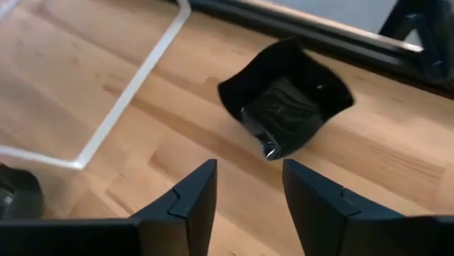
What's the left-right and up-down distance between where the gripper is pointing and the platform leg at [434, 43]?
(A) 0.155 meters right and 0.055 meters up
(B) 0.155 meters left and 0.055 meters up
(C) 0.155 meters left and 0.055 meters down
(D) 0.155 meters right and 0.055 meters down
A

How much more forward travel do the fingers need to be level with the platform leg at [434, 43]?
(A) 0.031 meters
(B) 0.057 meters
(C) 0.104 meters
C

